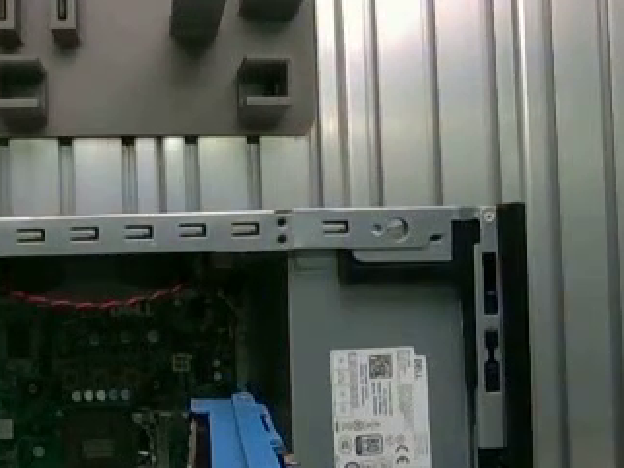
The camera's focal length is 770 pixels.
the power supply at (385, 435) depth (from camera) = 34 cm
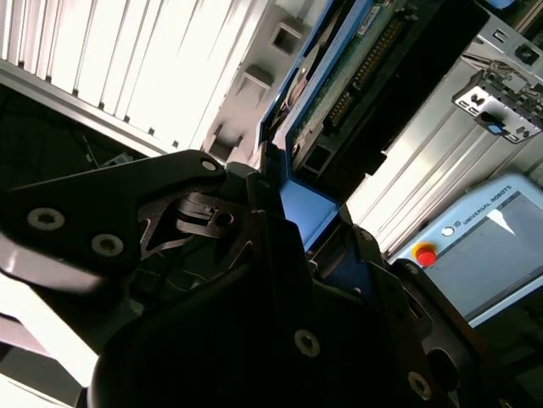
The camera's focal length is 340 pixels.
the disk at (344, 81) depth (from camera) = 12 cm
